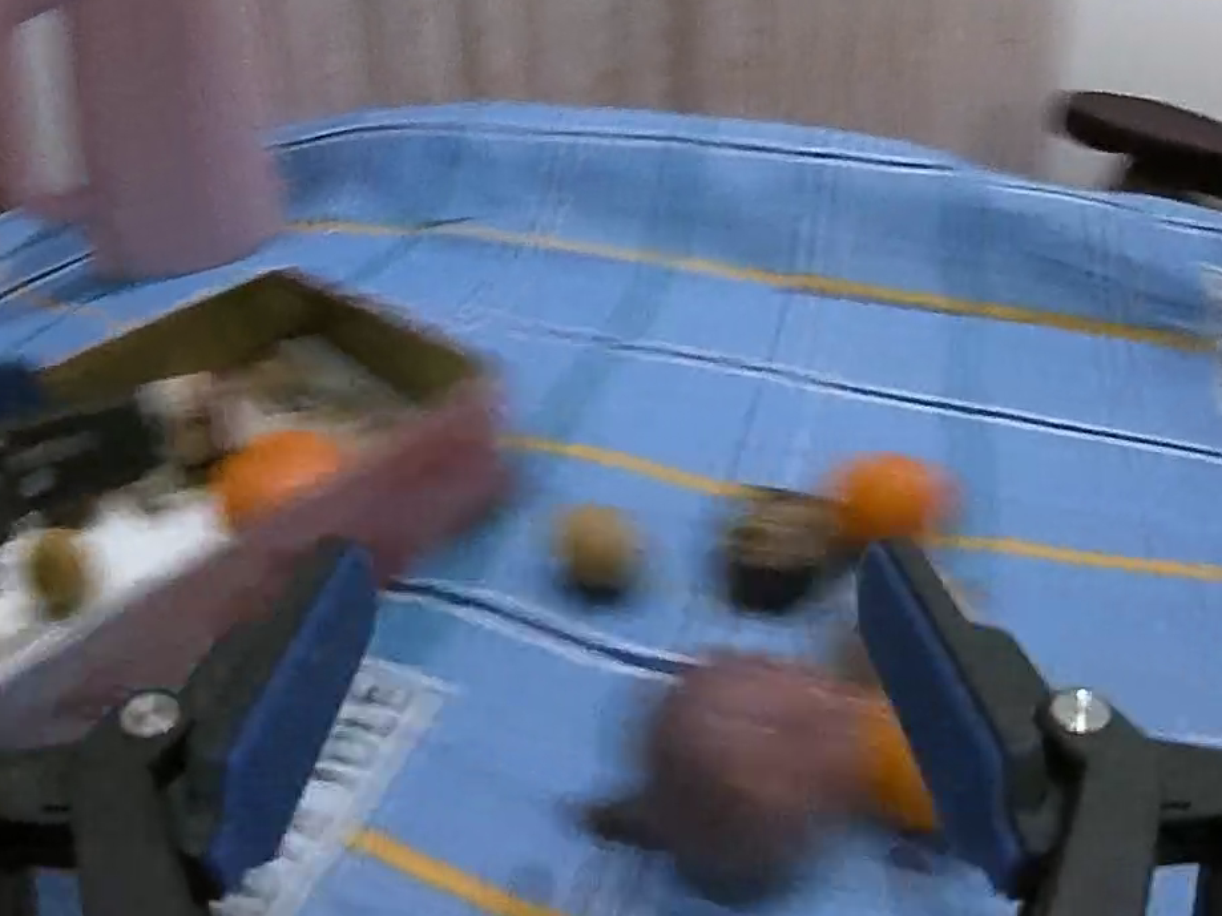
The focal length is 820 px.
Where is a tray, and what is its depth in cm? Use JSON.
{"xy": [370, 508], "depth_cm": 22.0}
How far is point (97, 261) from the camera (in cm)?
44.5
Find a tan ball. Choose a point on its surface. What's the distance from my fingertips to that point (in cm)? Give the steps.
Where the fingertips would meet: pixel (616, 564), depth: about 12.9 cm
Tan ball: pixel (596, 548), depth: about 22.4 cm
Ahead = object depth - fingertip depth = 22.4 - 12.9 = 9.5 cm
Right of the fingertips: about -0.5 cm
Down from the fingertips: about 2.2 cm
Straight-line distance = sqrt(ahead^2 + right^2 + down^2) = sqrt(9.5^2 + (-0.5)^2 + 2.2^2) = 9.8 cm
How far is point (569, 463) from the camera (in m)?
0.285
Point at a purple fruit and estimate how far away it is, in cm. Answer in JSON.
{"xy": [755, 761], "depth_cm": 13.5}
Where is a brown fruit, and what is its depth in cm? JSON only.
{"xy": [775, 548], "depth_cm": 22.1}
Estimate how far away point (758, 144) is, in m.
0.437
